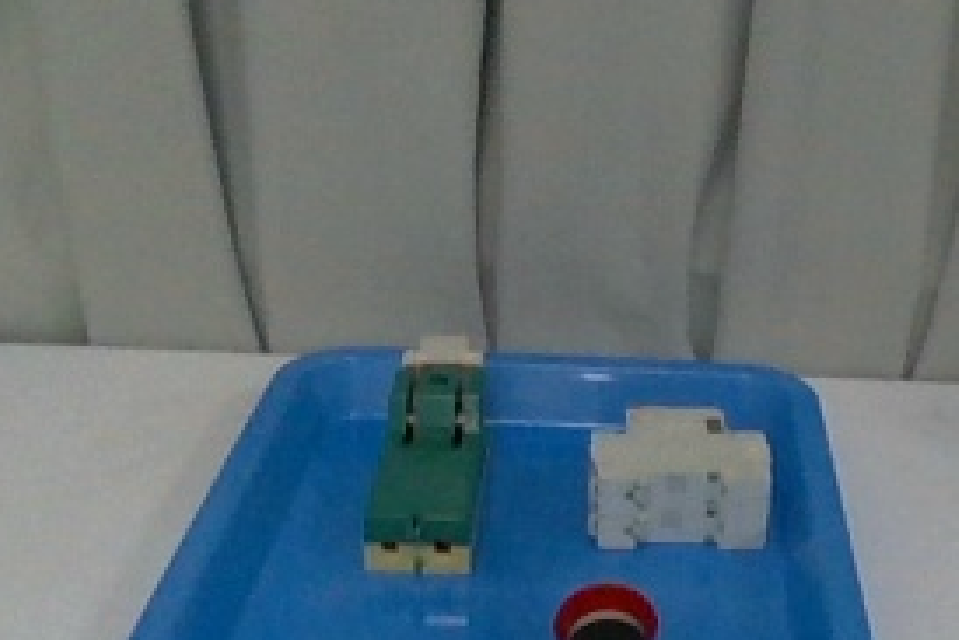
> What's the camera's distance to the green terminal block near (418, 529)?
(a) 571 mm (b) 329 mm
a
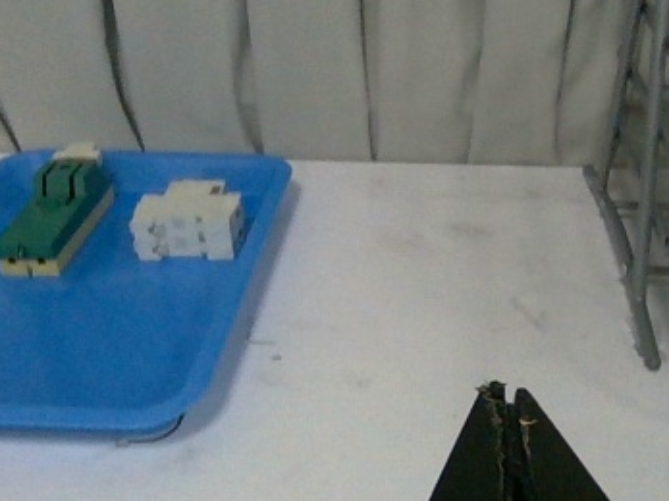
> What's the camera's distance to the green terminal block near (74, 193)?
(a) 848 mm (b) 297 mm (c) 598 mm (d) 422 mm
c
